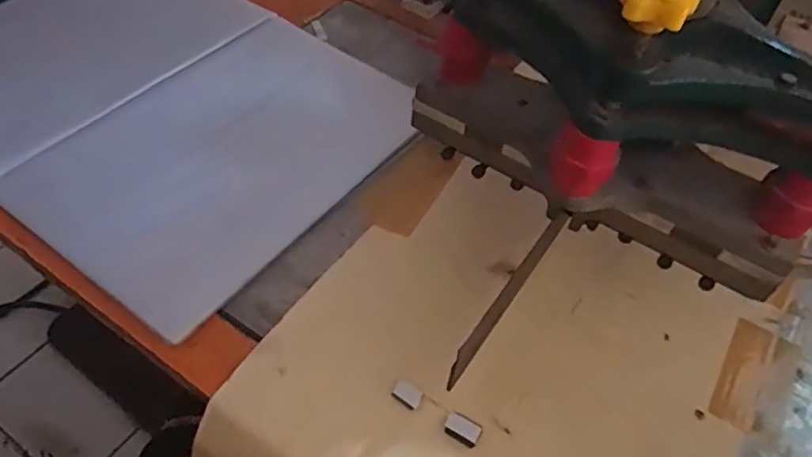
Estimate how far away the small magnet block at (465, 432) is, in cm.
39.0
